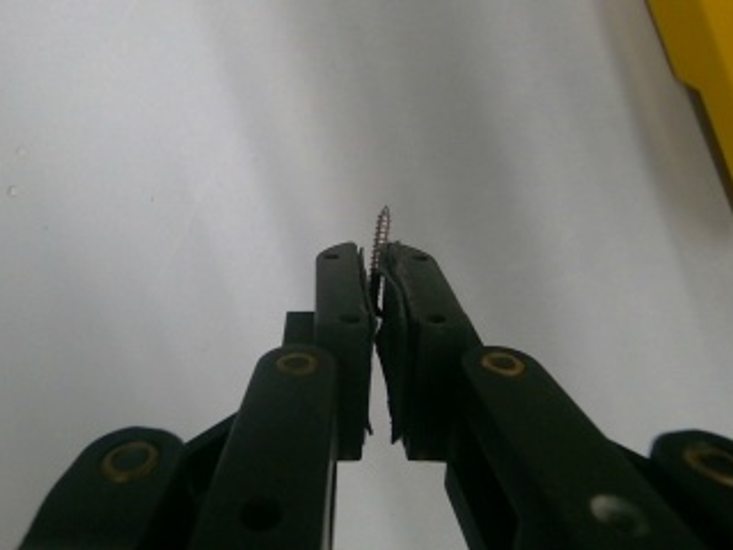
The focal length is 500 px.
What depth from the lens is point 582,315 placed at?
0.700ft

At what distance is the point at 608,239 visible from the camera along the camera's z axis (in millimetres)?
214

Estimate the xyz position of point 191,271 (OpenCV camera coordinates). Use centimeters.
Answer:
(-6.8, -0.1, 18.7)

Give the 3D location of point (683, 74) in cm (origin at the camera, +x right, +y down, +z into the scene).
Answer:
(12.7, -8.1, 20.8)

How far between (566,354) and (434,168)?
0.095 m

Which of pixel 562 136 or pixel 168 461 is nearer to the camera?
pixel 168 461

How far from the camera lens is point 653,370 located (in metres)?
0.219

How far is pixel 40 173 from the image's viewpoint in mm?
176

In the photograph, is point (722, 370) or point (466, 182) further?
point (722, 370)

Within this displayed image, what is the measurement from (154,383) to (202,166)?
0.086 meters

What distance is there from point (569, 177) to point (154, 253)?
16.9 centimetres

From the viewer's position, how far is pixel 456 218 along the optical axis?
20.4cm

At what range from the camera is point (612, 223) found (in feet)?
0.704

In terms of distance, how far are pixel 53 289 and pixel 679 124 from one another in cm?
26.1

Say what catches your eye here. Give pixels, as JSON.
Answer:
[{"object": "thin screw", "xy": [379, 230]}]

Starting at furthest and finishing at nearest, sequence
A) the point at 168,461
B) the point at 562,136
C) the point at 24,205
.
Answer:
the point at 562,136 > the point at 24,205 > the point at 168,461

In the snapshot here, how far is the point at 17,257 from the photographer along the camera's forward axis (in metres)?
0.176

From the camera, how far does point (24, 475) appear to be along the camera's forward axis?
178 millimetres
